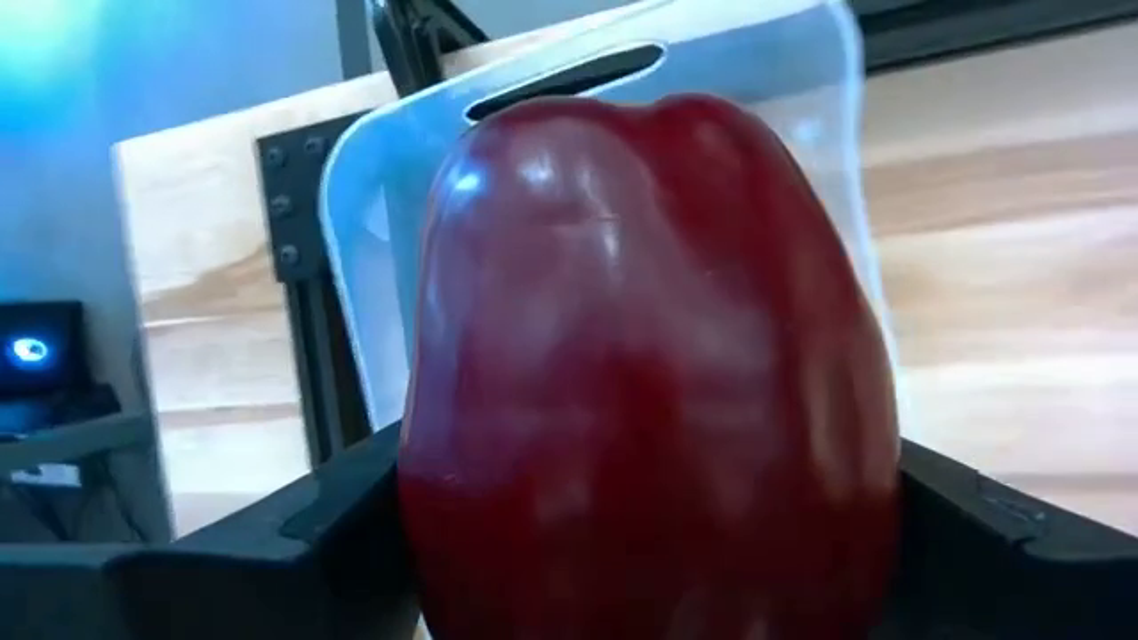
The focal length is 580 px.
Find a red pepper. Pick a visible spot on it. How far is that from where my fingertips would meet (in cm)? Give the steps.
Where the fingertips would meet: at (627, 426), depth ≈ 11.0 cm
Red pepper: at (649, 452), depth ≈ 6.6 cm
Forward = object depth - fingertip depth = 6.6 - 11.0 = -4.4 cm
Right of the fingertips ≈ -0.1 cm
Down from the fingertips ≈ -0.5 cm
Total distance = sqrt(forward^2 + right^2 + down^2) = sqrt((-4.4)^2 + (-0.1)^2 + (-0.5)^2) = 4.4 cm
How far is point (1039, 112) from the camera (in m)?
0.177
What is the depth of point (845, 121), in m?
0.193
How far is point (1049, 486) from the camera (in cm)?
18.5
